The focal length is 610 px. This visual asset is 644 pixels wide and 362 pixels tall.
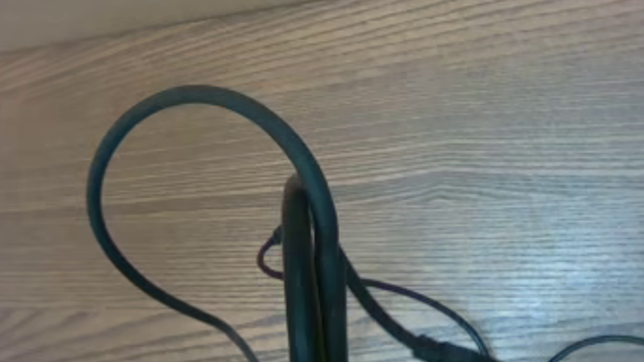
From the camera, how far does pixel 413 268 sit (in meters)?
0.43

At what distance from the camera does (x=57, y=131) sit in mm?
579

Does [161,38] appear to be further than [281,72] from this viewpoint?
Yes

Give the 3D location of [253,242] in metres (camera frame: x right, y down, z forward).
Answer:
(-0.053, 0.048, 0.479)

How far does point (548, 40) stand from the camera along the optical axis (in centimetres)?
43.5

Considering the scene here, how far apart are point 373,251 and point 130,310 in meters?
0.21

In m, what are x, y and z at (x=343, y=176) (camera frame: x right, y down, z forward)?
(0.017, -0.003, 0.465)

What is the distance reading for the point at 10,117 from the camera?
0.61 meters

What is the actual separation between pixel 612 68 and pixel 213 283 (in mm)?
333

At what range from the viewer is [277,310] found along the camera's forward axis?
45.8 cm

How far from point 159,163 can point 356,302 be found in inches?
8.45

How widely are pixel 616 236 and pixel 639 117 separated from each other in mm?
82

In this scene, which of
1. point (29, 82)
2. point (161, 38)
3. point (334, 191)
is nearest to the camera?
point (334, 191)

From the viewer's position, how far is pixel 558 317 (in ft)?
1.27

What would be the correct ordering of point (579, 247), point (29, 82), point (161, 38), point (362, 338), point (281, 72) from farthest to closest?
point (29, 82), point (161, 38), point (281, 72), point (362, 338), point (579, 247)

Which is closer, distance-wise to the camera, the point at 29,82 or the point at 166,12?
the point at 166,12

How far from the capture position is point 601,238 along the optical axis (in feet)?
1.28

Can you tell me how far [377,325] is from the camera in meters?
0.43

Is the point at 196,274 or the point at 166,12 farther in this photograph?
the point at 166,12

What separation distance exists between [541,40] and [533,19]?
17 millimetres

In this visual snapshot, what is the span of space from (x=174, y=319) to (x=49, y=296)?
0.13 meters

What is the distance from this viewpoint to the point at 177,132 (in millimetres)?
529

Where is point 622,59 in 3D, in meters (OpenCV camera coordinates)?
(0.206, -0.083, 0.413)
